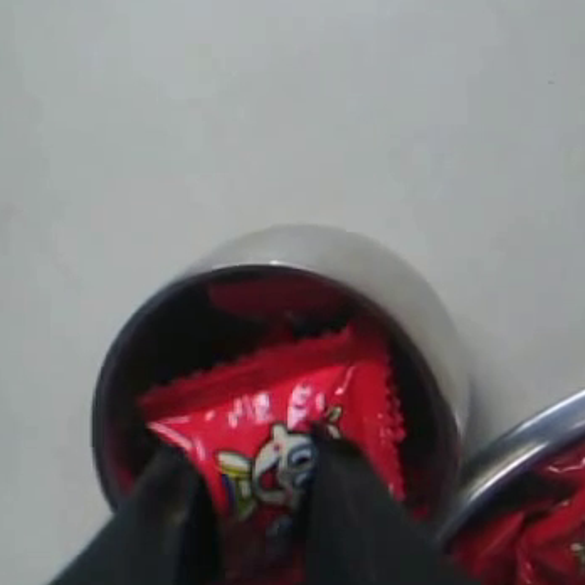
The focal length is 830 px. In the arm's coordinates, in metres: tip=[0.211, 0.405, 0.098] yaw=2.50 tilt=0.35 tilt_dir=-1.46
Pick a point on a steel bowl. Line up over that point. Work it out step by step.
Steel bowl: at (162, 338)
Where the gripper would land: (259, 497)
Error right in the image: about -0.029 m
Error up in the image: about 0.014 m
Image right, in the arm's axes = (cos(yaw), sin(yaw)) = (cos(2.50), sin(2.50)) = (-0.801, 0.598)
Image up, in the arm's axes = (-sin(yaw), cos(yaw)) = (-0.598, -0.801)
Move = error right * image right + error up * image up = -0.029 * (-0.801, 0.598) + 0.014 * (-0.598, -0.801) = (0.015, -0.029) m
Goal = tip + move = (0.211, 0.405) + (0.015, -0.029) = (0.226, 0.376) m
Length of the move = sqrt(0.015^2 + (-0.029)^2) = 0.033 m
Lined up already (within 0.02 m)? 0.033 >= 0.02, so no
